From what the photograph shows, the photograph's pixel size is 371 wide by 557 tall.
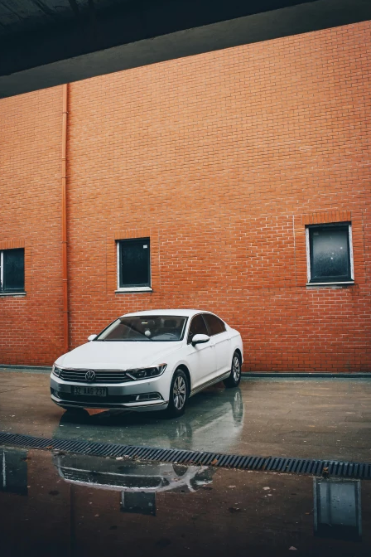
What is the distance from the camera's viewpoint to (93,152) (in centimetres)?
1362

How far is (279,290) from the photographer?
39.0ft

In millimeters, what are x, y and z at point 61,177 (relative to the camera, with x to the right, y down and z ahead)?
(-3159, -2568, 13782)

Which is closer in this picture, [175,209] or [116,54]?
[116,54]

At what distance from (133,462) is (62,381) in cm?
220

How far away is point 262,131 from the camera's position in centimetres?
1212

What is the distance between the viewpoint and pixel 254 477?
5144mm

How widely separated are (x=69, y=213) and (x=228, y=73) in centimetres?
514

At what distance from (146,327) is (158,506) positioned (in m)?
4.71

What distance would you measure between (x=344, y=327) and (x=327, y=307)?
526 mm

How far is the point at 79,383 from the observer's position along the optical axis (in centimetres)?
744

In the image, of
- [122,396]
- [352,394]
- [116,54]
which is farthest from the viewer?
[352,394]

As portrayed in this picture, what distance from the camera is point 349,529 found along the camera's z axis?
3.90m

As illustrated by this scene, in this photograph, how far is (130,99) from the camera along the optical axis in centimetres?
1336

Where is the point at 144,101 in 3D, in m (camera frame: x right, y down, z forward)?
(-1.00, -4.32, 13.21)

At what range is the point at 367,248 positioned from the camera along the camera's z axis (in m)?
11.3

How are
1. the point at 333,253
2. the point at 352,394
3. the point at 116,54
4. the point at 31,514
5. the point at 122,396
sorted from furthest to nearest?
the point at 333,253
the point at 352,394
the point at 122,396
the point at 116,54
the point at 31,514

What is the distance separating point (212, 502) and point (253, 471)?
975 mm

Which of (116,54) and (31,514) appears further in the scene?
(116,54)

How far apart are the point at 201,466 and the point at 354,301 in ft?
22.4

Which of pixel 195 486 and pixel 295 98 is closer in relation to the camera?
pixel 195 486

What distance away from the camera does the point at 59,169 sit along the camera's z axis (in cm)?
1390

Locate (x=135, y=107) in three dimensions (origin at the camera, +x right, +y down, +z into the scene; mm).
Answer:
(-1232, -4205, 13292)
